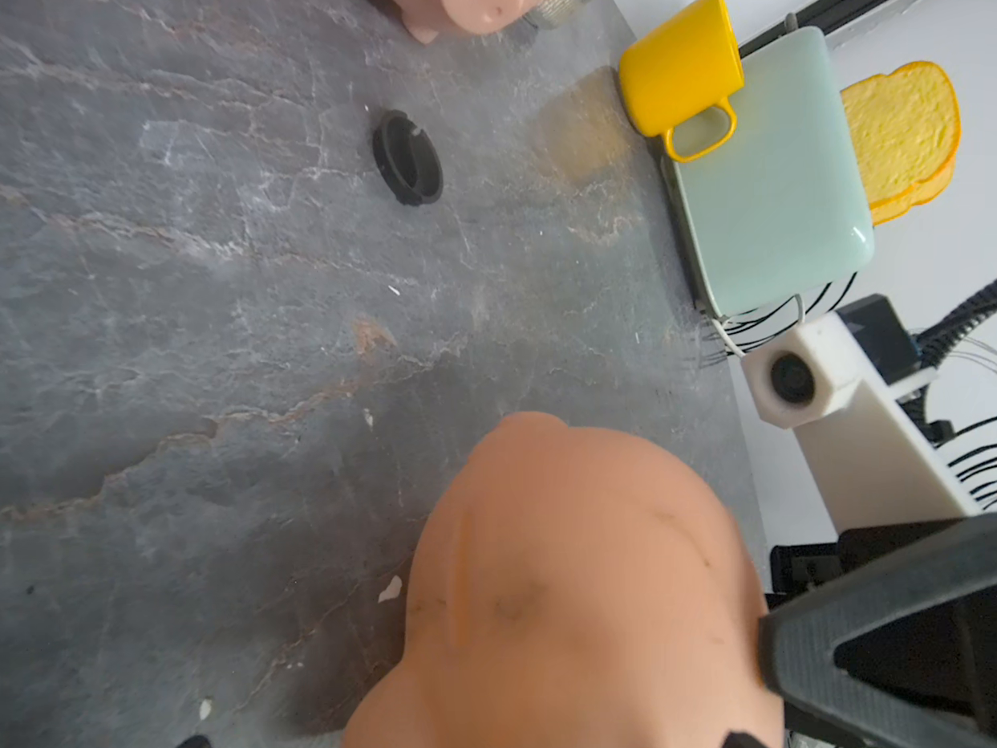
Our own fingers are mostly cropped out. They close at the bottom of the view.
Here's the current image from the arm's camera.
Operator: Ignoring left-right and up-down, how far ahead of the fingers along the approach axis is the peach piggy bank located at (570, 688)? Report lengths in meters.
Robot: 0.013 m
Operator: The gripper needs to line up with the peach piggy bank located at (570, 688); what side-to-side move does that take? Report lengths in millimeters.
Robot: 21 mm right
